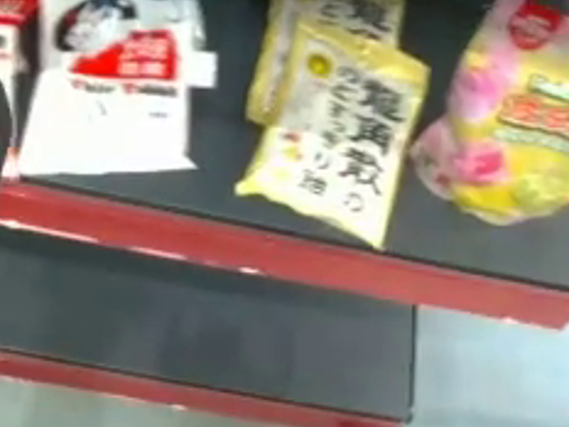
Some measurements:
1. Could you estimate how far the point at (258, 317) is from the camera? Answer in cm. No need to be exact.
104 cm
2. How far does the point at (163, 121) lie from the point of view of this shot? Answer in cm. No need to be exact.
66 cm
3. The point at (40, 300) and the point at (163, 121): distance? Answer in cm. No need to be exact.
42 cm
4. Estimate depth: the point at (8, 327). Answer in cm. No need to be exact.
97 cm
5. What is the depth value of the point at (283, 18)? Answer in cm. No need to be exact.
74 cm
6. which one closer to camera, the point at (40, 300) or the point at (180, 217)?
the point at (180, 217)
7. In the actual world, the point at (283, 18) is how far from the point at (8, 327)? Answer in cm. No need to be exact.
51 cm
